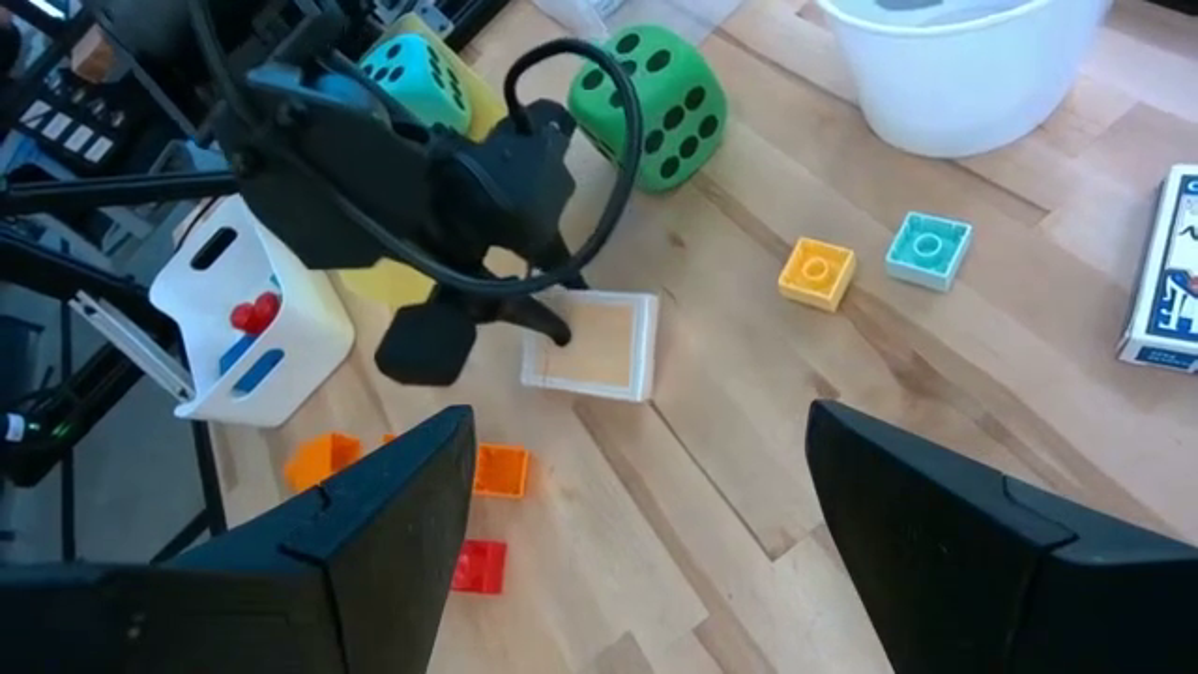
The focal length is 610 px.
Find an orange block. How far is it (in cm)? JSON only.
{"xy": [326, 455], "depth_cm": 45.9}
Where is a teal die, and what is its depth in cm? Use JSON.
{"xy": [418, 75], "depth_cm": 50.7}
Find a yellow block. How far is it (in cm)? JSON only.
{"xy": [820, 264], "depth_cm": 34.5}
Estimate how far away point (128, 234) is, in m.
1.546
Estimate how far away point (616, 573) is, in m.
0.356
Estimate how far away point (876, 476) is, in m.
0.084
